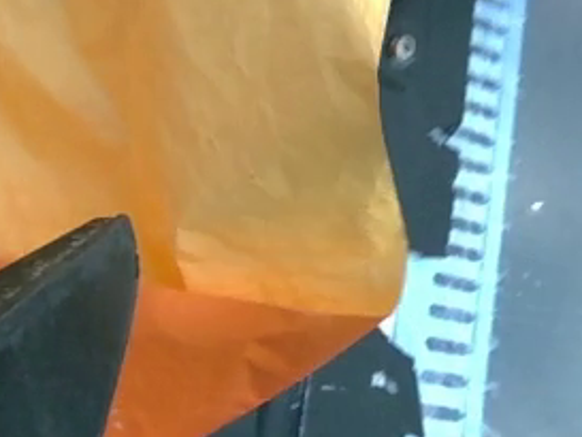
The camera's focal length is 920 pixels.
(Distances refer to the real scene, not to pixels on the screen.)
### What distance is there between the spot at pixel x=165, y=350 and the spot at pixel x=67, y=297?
8 cm

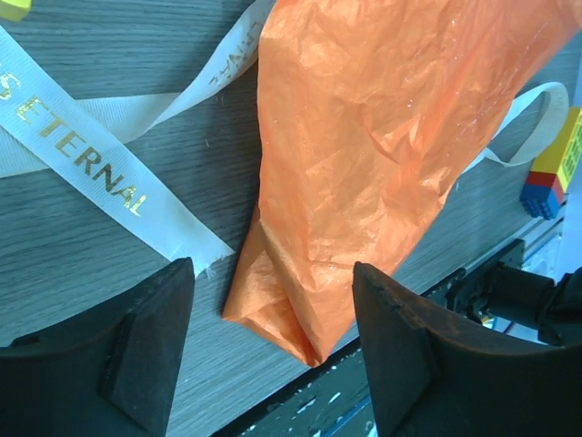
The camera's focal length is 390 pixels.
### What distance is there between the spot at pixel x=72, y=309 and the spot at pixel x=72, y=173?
6 cm

